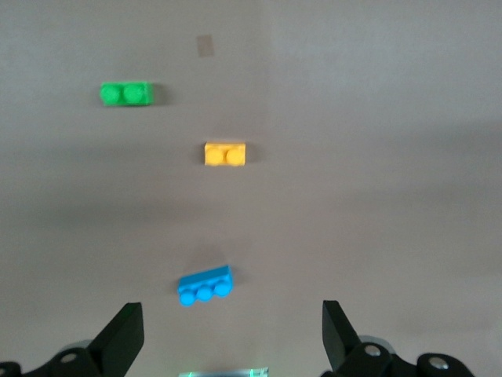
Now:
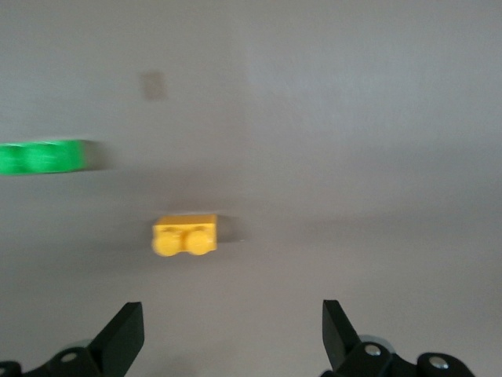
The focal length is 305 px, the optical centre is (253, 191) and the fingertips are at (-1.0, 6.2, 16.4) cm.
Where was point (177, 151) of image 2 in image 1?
[220, 95]
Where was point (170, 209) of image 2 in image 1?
[213, 136]
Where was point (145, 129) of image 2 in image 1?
[198, 78]
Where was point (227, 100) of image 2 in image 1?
[256, 59]
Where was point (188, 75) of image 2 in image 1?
[230, 39]
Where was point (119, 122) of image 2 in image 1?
[180, 71]
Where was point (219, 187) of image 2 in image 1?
[248, 122]
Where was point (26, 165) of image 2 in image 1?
[118, 98]
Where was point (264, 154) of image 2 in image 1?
[281, 100]
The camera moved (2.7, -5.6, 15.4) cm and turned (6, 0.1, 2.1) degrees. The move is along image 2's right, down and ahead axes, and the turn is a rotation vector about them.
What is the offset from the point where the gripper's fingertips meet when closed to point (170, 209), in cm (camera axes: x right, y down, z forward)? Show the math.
Same point in image 1: (213, 136)
Lens distortion: small
Corrected for the turn = (213, 136) rotated by (-6, -0.1, -2.1) degrees = (212, 170)
Parallax in x = 212 − 170 = 42 px
Pixels from centre = 212 − 253 = -41 px
Depth = (focal length × move right − pixels from centre × move ahead) ÷ parallax = (305 × 2.7 − (-41) × 15.4) ÷ 42 = (823.5 − (-631.4)) ÷ 42 = 1454.9 ÷ 42 = 34.6 cm
Right of the camera = (x − centre x) × depth ÷ focal length = (170 − 253) × 34.6 ÷ 305 = -9.4 cm
Down from the camera = (y − centre y) × depth ÷ focal length = (209 − 191) × 34.6 ÷ 305 = 2.0 cm
Offset = (right, down, depth) − fingertips = (-9.4, 2.0, 34.6) − (-1.0, 6.2, 16.4) = (-8.4, -4.2, 18.2) cm
Is that point where the fingertips would close? no
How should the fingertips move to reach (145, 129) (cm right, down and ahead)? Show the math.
Same point in image 1: (198, 78)
Lens distortion: small
Corrected for the turn = (198, 78) rotated by (-6, -0.1, -2.1) degrees = (196, 115)
Parallax in x = 196 − 145 = 51 px
Pixels from centre = 196 − 253 = -57 px
Depth = (focal length × move right − pixels from centre × move ahead) ÷ parallax = (305 × 2.7 − (-57) × 15.4) ÷ 51 = (823.5 − (-877.8)) ÷ 51 = 1701.3 ÷ 51 = 33.4 cm
Right of the camera = (x − centre x) × depth ÷ focal length = (145 − 253) × 33.4 ÷ 305 = -11.8 cm
Down from the camera = (y − centre y) × depth ÷ focal length = (129 − 191) × 33.4 ÷ 305 = -6.8 cm
Offset = (right, down, depth) − fingertips = (-11.8, -6.8, 33.4) − (-1.0, 6.2, 16.4) = (-10.8, -13.0, 17.0) cm
Is that point where the fingertips would close? no
